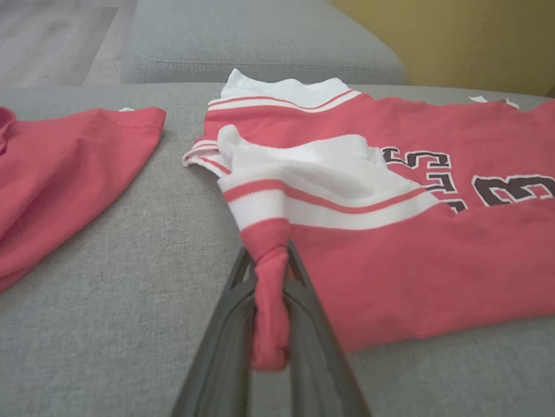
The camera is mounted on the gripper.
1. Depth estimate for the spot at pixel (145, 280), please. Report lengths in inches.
5.5
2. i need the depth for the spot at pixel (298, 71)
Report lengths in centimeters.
50.9
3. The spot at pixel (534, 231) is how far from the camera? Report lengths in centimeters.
18.5
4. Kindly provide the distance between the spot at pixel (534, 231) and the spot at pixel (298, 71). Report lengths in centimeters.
43.4
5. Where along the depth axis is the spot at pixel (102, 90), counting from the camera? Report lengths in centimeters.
29.0
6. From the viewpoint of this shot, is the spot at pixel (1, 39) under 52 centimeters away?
No
